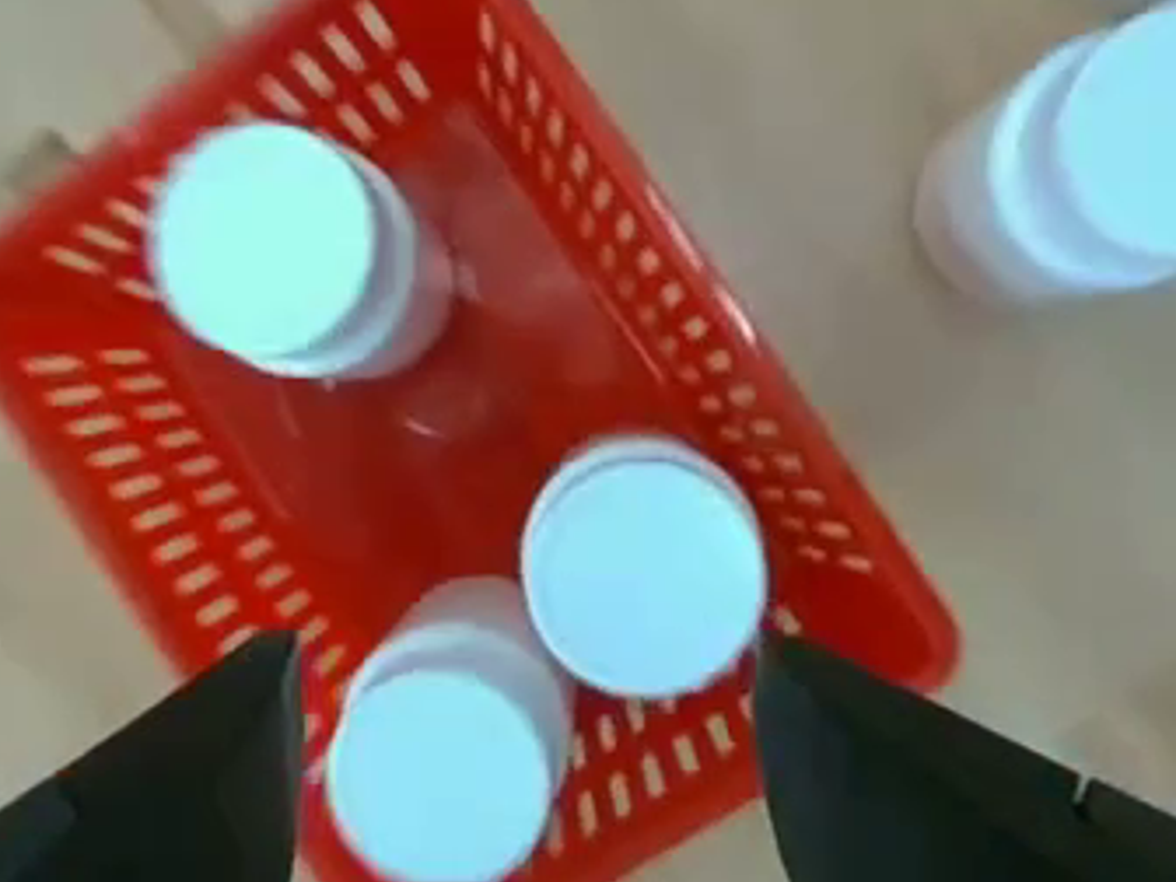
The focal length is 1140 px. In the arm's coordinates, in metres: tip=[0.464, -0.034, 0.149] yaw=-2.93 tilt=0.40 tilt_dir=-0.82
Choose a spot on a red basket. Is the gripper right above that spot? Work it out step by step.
Red basket: at (285, 498)
Spot straight below the gripper: (586, 610)
Error right in the image ~ -0.070 m
Error up in the image ~ 0.015 m
Image right, in the arm's axes = (cos(yaw), sin(yaw)) = (cos(-2.93), sin(-2.93)) = (-0.978, -0.210)
Image up, in the arm's axes = (-sin(yaw), cos(yaw)) = (0.210, -0.978)
Move = error right * image right + error up * image up = -0.070 * (-0.978, -0.210) + 0.015 * (0.210, -0.978) = (0.072, 0.000) m
Target = tip + move = (0.464, -0.034) + (0.072, 0.000) = (0.536, -0.034) m
Length of the move = sqrt(0.072**2 + 0.000**2) = 0.072 m
Lined up (within 0.02 m)? 0.072 >= 0.02, so no
